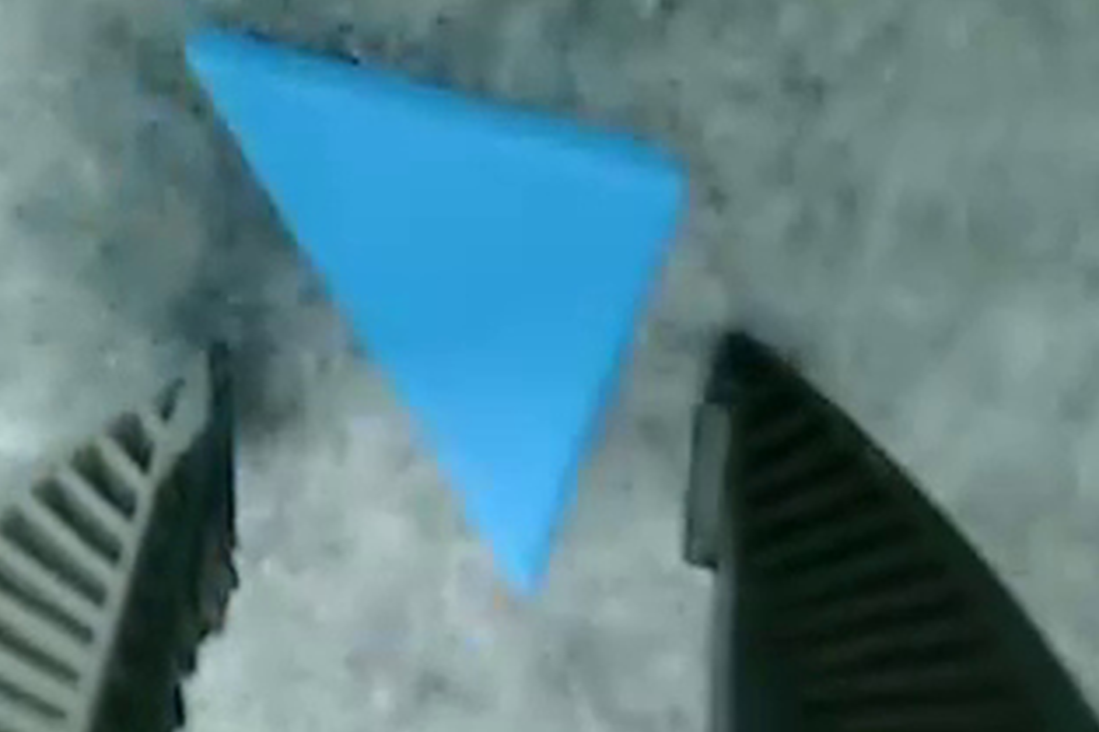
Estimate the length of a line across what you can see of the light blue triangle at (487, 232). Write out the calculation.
Actual size ≈ 2.5 cm
Opposite edges: (351, 317), (636, 140)
Size in the image = √((636 - 351)² + (317 - 140)²) = 335 px
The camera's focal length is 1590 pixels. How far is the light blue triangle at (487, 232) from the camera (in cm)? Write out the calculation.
Distance from the camera = focal length × actual size / size in the image = 1590 × 2.5 / 335 = 11.9 cm
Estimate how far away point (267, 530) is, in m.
0.133
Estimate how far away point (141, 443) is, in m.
0.112
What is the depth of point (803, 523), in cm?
10.4
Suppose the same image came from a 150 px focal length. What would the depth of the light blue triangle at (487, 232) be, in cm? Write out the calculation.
Distance from the camera = focal length × actual size / size in the image = 150 × 2.5 / 335 = 1.1 cm
